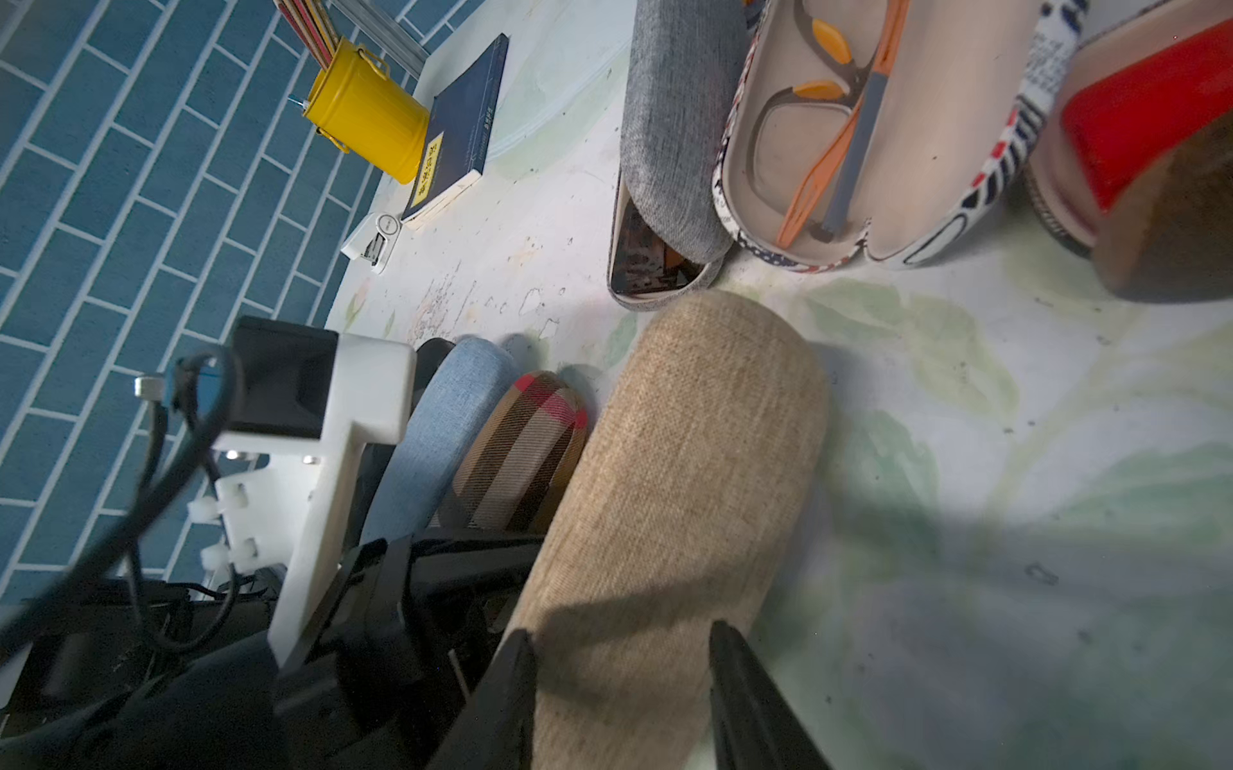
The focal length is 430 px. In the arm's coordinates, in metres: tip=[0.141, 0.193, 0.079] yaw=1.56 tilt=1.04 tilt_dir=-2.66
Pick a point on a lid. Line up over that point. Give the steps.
Lid: at (680, 466)
Where the gripper would land: (662, 640)
Offset right in the picture ~ 0.011 m
Offset up in the picture ~ 0.037 m
Picture right, in the arm's axes = (cos(yaw), sin(yaw)) = (cos(1.56), sin(1.56)) = (0.011, 1.000)
Picture up, in the arm's axes = (-sin(yaw), cos(yaw)) = (-1.000, 0.011)
Move = offset right * picture right + offset up * picture up = 0.011 * (0.011, 1.000) + 0.037 * (-1.000, 0.011) = (-0.037, 0.011) m
Target = tip + move = (0.141, 0.193) + (-0.037, 0.011) = (0.104, 0.204) m
Distance to move = sqrt((-0.037)**2 + 0.011**2) = 0.039 m
Lined up to begin with (within 0.02 m)? 0.039 >= 0.02, so no
